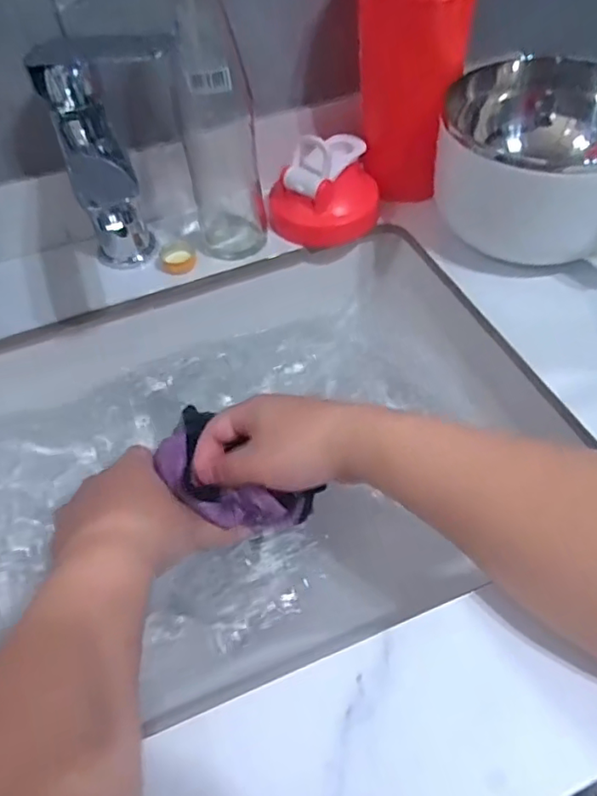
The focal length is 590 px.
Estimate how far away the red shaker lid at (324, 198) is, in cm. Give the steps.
Opposite edges: (315, 135), (315, 248)
Physical size ≈ 9.3 cm
Size in pixels = 248 − 135 = 113 px
Distance from the camera = focal length × physical size / size in pixels = 590 × 9.3 / 113 = 48.6 cm
